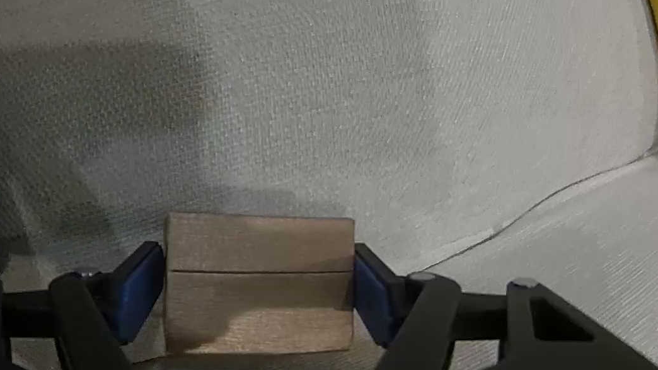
> Can you estimate how wide the small brown wooden block seen at (248, 283) actually is? Tell me briefly.
Width-wise, the small brown wooden block seen at (248, 283) comes in at 2.0 inches.
> What's the range from the camera to the small brown wooden block seen at (248, 283)? Tell me briefly.
The camera is separated from the small brown wooden block seen at (248, 283) by 4.8 inches.
